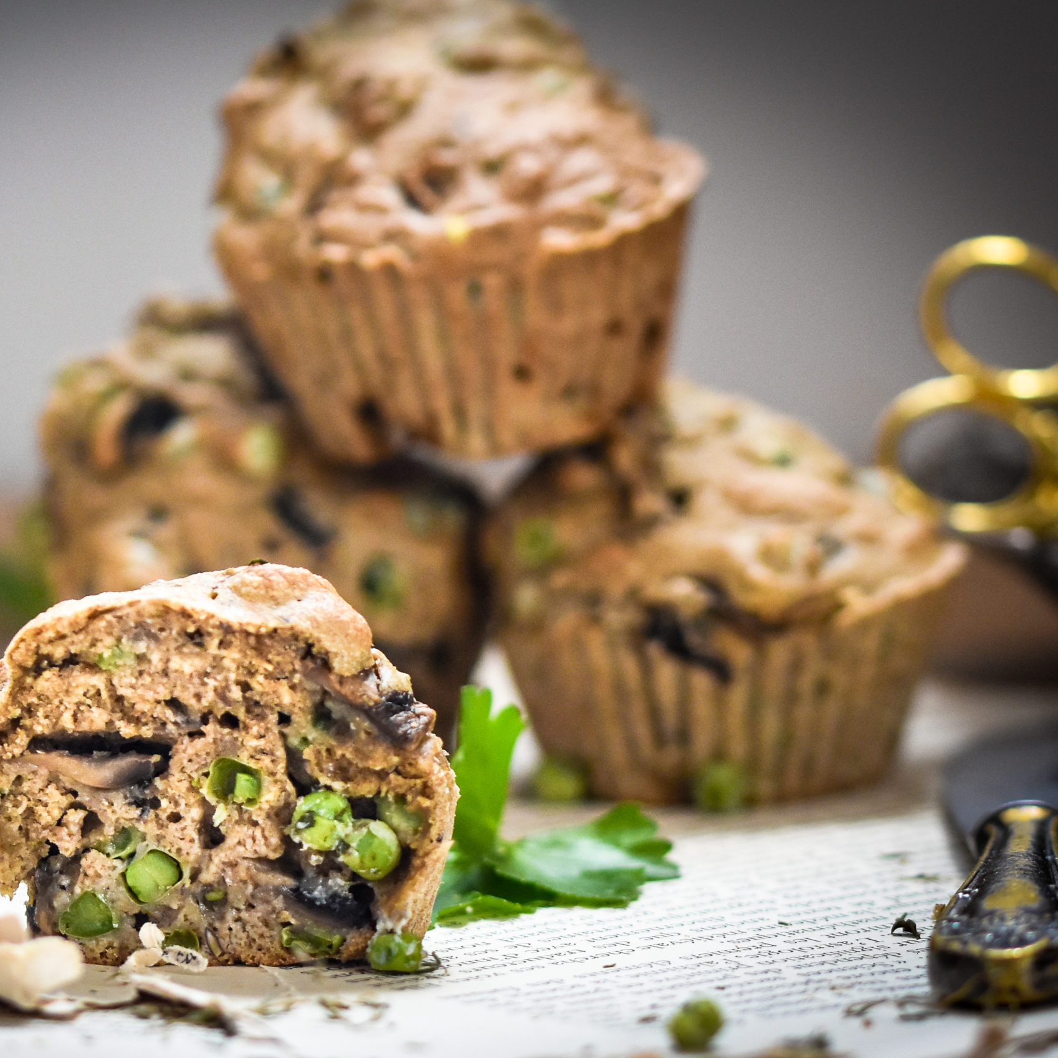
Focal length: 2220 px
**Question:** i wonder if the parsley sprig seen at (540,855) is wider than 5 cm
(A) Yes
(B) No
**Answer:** B

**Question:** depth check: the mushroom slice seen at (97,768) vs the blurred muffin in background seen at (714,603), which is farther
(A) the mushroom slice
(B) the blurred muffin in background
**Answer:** B

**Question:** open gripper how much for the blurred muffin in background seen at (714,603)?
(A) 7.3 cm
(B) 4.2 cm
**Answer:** A

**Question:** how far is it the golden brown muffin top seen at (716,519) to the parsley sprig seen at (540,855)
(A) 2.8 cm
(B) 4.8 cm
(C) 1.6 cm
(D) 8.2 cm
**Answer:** D

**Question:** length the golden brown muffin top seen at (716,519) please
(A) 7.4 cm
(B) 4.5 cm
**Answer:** A

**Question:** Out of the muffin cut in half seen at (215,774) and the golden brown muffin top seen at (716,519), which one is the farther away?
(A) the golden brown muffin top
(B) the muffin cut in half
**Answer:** A

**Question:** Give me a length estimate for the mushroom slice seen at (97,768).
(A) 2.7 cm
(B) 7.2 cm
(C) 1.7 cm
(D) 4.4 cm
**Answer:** C

